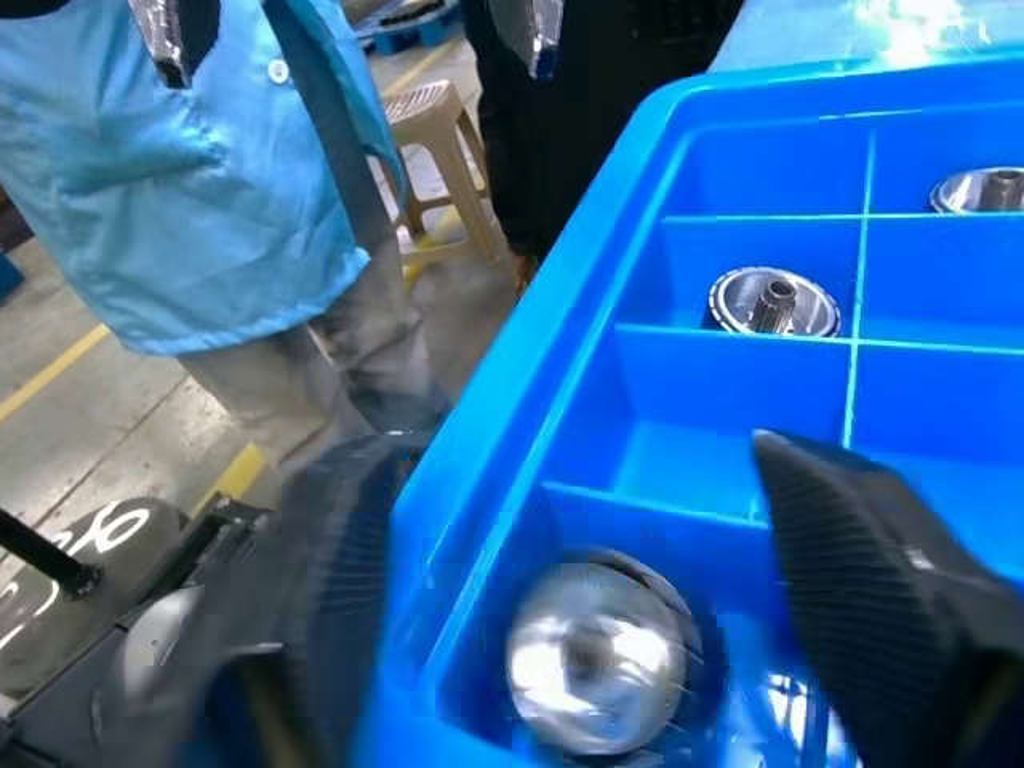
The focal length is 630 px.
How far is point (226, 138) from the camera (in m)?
0.564
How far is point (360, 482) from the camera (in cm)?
8.0
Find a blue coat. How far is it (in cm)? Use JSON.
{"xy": [242, 162], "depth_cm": 58.2}
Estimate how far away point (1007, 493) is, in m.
0.130
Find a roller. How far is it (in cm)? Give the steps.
Pixel: (602, 656)
Edges: (530, 727), (679, 596)
Span in the image = √((679 - 530)² + (727 - 596)²) = 198 px
Actual span ≈ 3.3 cm
Distance from the camera = focal length × actual span / span in the image = 630 × 3.3 / 198 = 10.5 cm
